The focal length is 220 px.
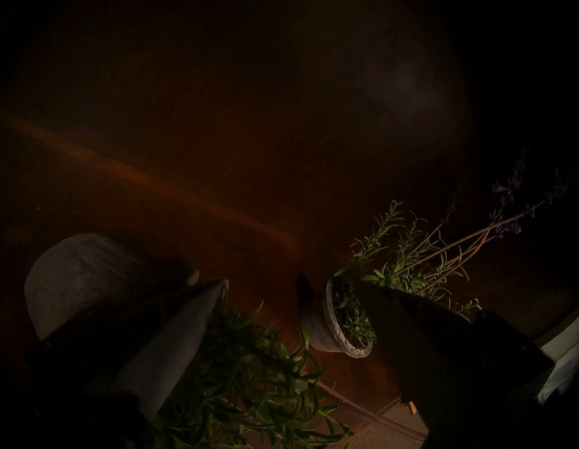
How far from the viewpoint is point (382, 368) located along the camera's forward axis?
34.9cm

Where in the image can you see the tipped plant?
(247, 369)

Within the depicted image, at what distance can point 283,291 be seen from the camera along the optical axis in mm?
283

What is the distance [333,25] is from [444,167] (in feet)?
0.86

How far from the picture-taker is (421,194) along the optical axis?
0.35 m

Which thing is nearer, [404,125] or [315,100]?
[315,100]

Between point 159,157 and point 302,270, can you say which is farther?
point 302,270

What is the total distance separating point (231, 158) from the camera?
0.754 feet

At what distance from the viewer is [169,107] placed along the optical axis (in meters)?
0.17

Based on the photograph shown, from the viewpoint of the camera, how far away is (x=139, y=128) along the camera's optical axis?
7.15 inches

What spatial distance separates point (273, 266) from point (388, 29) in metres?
0.28

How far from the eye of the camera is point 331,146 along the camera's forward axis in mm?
244

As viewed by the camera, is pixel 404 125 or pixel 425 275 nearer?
pixel 425 275

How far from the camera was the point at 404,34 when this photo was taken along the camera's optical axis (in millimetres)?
156

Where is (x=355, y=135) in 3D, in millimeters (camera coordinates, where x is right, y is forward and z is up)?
(75, 238, 100)

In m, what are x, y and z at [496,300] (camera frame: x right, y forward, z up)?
(0.366, 0.321, -0.132)

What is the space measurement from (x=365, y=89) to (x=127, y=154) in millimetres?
242

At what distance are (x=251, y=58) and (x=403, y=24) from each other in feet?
0.44
